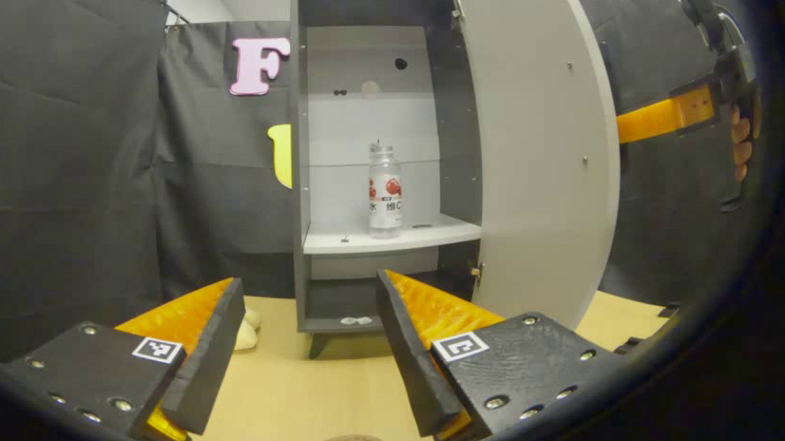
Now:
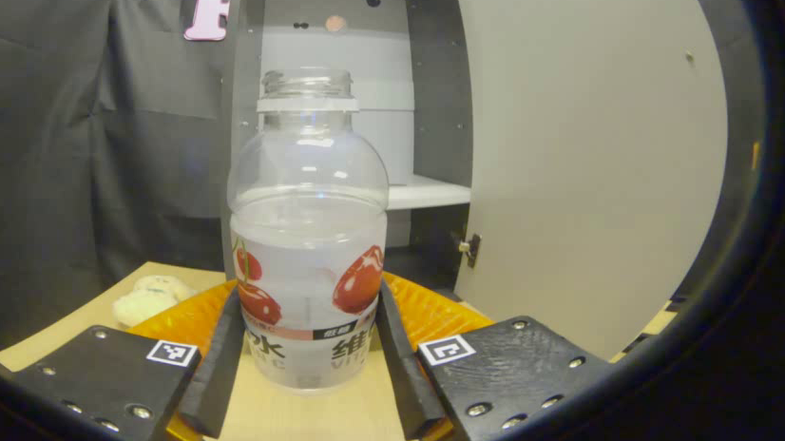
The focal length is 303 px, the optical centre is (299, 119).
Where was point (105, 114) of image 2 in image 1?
[165, 165]
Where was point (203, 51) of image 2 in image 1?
[249, 106]
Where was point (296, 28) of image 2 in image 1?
[336, 95]
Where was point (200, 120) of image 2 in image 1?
[252, 169]
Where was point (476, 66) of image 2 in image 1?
[484, 133]
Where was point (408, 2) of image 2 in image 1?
[431, 63]
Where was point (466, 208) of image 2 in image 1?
[477, 244]
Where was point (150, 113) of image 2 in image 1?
[207, 165]
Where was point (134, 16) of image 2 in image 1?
[181, 72]
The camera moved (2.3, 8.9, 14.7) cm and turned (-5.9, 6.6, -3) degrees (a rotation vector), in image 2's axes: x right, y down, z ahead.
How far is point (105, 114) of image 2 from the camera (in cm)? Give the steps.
In image 1: (165, 165)
Lens distortion: too large to triangulate
Depth by eye ≈ 99.6 cm
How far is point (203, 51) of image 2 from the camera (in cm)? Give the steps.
In image 1: (249, 106)
Lens distortion: too large to triangulate
Depth by eye ≈ 120.5 cm
